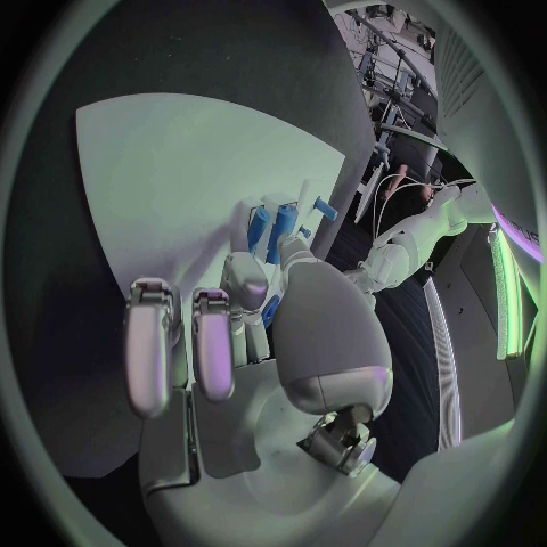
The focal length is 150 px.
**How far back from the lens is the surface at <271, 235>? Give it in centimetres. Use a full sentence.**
From where the picture was taken, the surface at <271, 235> is about 17.4 centimetres away.

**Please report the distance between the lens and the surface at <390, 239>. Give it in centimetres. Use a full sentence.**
The range from the camera to the surface at <390, 239> is 34.3 centimetres.

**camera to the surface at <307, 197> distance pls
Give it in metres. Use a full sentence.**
The surface at <307, 197> sits 0.231 metres from the camera.

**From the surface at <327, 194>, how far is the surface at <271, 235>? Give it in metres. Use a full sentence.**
The surface at <327, 194> and the surface at <271, 235> sit about 0.201 metres from each other.

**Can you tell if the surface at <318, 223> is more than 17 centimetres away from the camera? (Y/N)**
Y.

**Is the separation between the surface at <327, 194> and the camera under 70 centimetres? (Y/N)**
Y.

